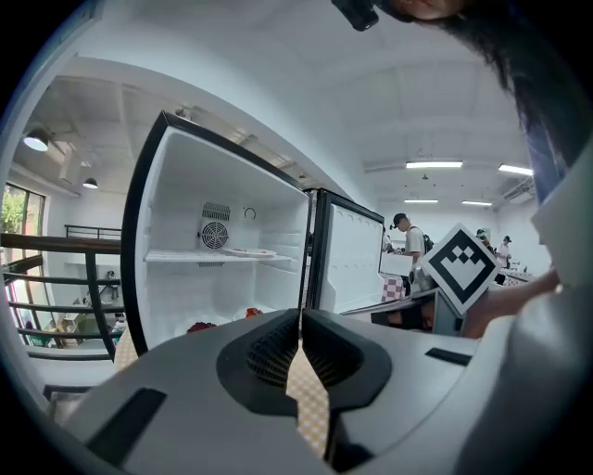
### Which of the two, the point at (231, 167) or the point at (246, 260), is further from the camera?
the point at (246, 260)

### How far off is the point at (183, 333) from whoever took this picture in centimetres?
23.8 cm

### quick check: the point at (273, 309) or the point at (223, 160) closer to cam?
the point at (223, 160)

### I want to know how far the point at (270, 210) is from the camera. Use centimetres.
50.0 cm

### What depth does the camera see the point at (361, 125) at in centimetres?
227.1 cm

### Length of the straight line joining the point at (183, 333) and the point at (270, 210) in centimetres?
45.2 cm

